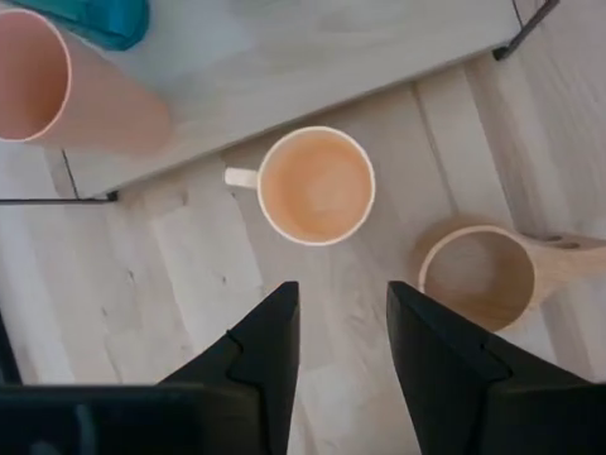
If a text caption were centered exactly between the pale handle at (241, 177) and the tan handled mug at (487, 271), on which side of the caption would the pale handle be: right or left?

Left.

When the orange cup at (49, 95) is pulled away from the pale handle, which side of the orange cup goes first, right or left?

Left.

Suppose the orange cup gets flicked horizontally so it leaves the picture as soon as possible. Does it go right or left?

Left.

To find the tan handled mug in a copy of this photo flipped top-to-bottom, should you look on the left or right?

Right.

